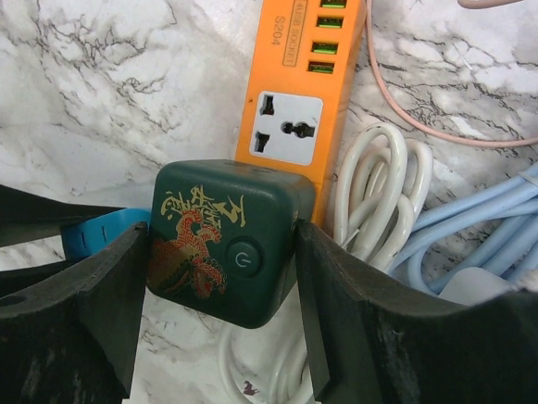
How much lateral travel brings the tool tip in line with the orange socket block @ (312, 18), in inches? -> Right: 1.5in.
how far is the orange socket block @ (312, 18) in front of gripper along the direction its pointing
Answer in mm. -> Approximately 93mm.
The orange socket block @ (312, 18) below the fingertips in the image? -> No.
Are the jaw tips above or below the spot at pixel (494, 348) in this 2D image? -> Above.
